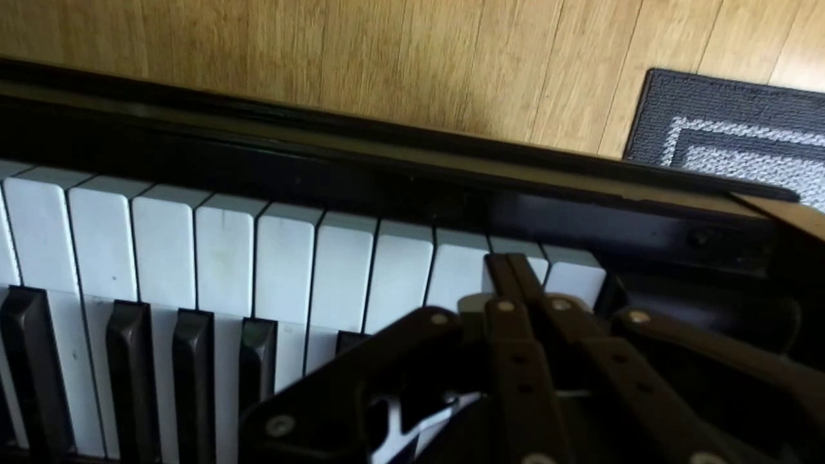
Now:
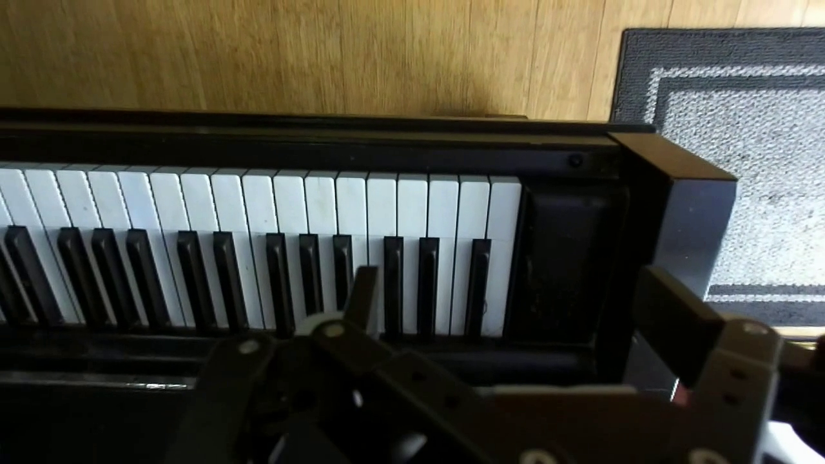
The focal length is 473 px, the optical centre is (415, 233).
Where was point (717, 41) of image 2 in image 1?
[747, 97]
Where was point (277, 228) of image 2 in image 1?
[136, 293]
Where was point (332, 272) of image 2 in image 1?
[235, 383]
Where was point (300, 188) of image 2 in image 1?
[186, 225]
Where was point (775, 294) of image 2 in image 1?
hidden
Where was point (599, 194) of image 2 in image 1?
[740, 307]
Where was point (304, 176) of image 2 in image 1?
[197, 205]
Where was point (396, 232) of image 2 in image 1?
[361, 326]
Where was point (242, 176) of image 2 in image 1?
[70, 190]
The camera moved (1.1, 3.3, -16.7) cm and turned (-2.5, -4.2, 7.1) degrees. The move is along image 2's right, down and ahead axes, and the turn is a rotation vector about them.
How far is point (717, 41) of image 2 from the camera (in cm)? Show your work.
Match in image 1: (747, 97)
Lens distortion: small
Corrected for the turn = (747, 97) rotated by (2.5, 4.2, -7.1) degrees = (785, 21)
Shift in x = 785 - 717 = 68 px
Pixels from centre = 785 - 415 = 370 px
Depth = (focal length * move right - pixels from centre * move ahead) / shift = (473 * 1.1 - 370 * (-16.7)) / 68 = (520.3 - (-6179)) / 68 = 6699.3 / 68 = 98.5 cm
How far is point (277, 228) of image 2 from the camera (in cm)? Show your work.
Match in image 1: (136, 293)
Lens distortion: small
Corrected for the turn = (136, 293) rotated by (2.5, 4.2, -7.1) degrees = (190, 301)
Shift in x = 190 - 277 = -87 px
Pixels from centre = 190 - 415 = -225 px
Depth = (focal length * move right - pixels from centre * move ahead) / shift = (473 * 1.1 - (-225) * (-16.7)) / (-87) = (520.3 - 3757.5) / (-87) = -3237.2 / (-87) = 37.2 cm
